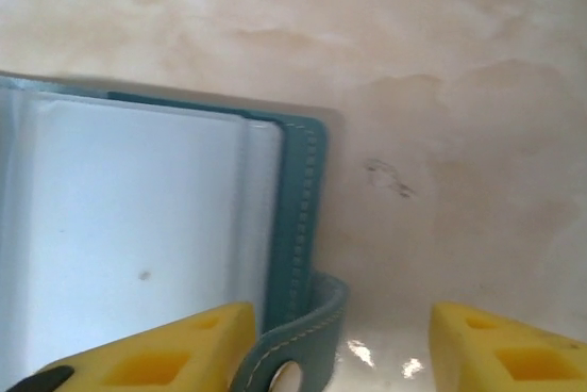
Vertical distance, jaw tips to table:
1.0 inches.
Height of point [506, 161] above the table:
0.0 inches.
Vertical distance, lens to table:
4.6 inches.
